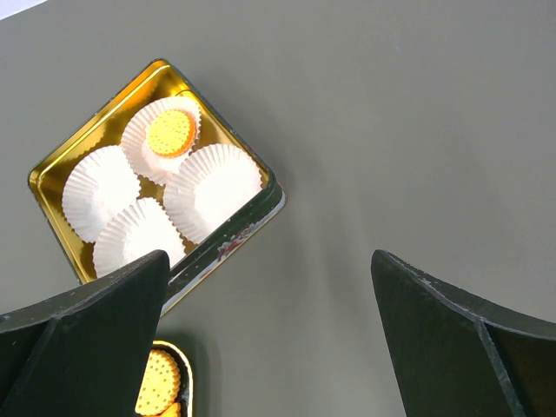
Prompt: To drag the orange round cookie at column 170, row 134 toward the centre of the photo, which way should it be pulled, left or right?
Response: right

Prompt: To get rid of the orange round cookie with a single half-width crop, which side should I cut away, left or right?
Response: left

